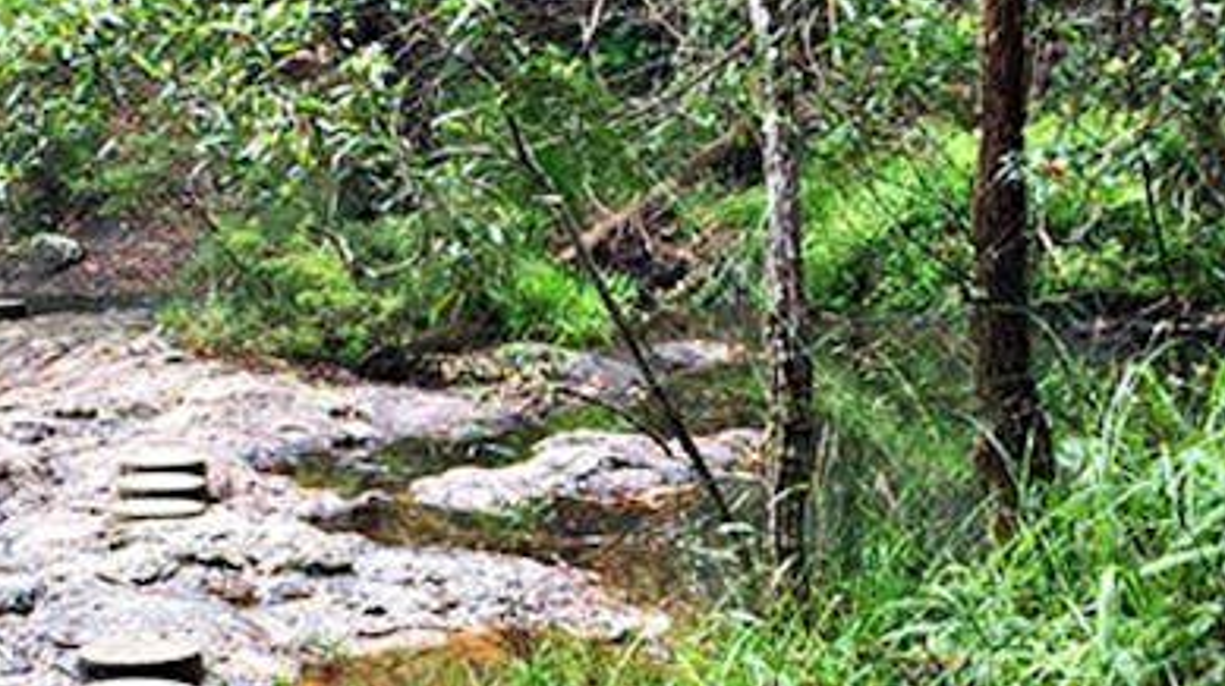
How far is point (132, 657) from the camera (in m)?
6.207
